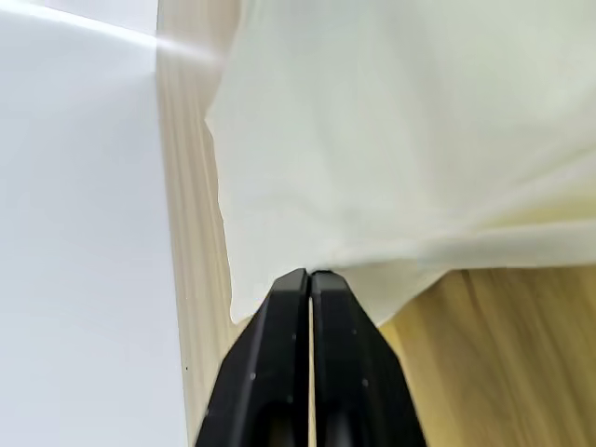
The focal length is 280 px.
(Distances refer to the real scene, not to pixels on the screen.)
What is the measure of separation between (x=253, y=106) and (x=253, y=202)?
0.093 metres

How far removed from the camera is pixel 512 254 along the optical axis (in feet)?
0.370

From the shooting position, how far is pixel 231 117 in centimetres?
31.1

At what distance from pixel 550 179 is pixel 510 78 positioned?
46mm

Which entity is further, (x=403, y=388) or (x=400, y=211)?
(x=400, y=211)

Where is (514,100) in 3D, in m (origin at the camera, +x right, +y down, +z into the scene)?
(0.087, -0.058, 0.116)

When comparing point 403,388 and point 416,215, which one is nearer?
point 403,388

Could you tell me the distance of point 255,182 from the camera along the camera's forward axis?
0.847 feet

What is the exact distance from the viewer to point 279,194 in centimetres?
22.3

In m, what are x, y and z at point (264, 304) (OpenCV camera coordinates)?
(-0.010, 0.016, 0.073)

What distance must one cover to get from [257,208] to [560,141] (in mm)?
202

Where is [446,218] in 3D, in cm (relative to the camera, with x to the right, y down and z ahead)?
(6.4, -1.0, 12.6)

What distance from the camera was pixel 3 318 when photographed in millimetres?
521

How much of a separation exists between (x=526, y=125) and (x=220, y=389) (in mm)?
142

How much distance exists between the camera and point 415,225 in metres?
0.132

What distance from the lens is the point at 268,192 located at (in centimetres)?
23.9

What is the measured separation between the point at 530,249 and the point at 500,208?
1.9 centimetres

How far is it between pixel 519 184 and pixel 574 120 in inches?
1.09

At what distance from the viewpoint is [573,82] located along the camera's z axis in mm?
101

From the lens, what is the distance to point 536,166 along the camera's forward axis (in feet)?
0.356
